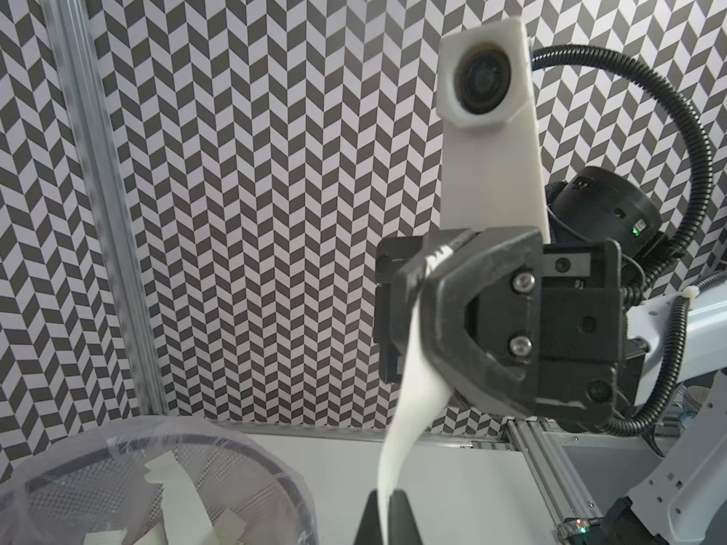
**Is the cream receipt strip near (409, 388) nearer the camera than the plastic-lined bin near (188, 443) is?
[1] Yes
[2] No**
1

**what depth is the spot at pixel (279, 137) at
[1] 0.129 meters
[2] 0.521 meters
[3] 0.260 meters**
2

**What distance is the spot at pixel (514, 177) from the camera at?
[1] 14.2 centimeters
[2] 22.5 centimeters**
1

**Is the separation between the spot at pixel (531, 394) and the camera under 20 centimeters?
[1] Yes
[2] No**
1

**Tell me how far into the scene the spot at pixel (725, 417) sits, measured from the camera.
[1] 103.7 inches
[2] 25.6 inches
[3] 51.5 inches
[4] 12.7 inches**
4

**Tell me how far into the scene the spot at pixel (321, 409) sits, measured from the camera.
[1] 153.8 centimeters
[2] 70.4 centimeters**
2

